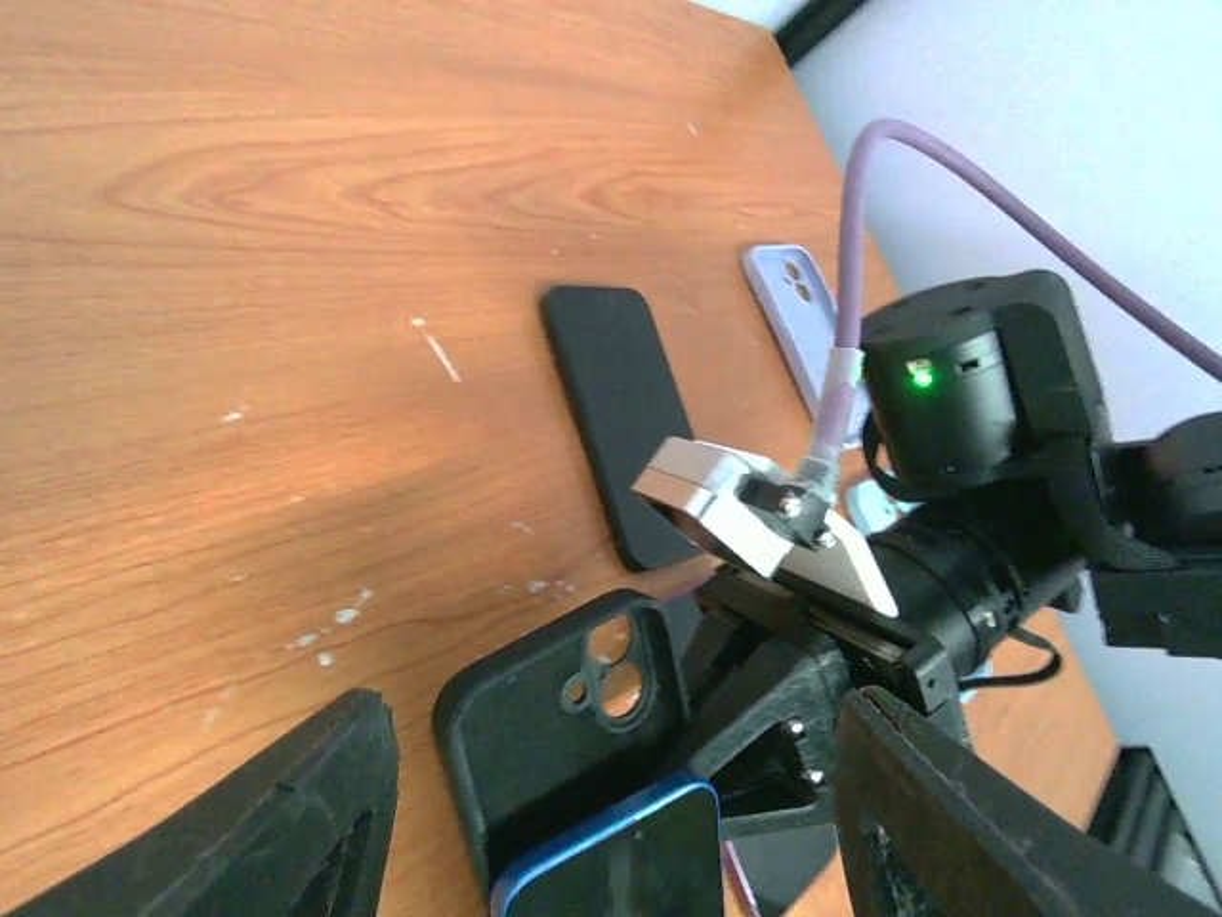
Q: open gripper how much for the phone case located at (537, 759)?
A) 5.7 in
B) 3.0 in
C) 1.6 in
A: B) 3.0 in
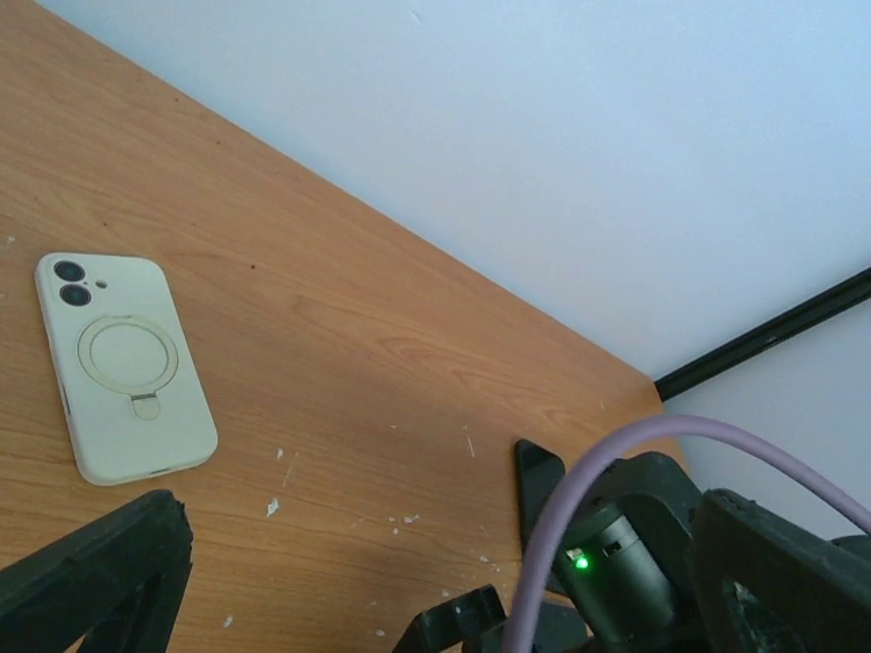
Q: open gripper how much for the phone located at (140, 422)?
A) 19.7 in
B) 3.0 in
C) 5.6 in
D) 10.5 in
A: B) 3.0 in
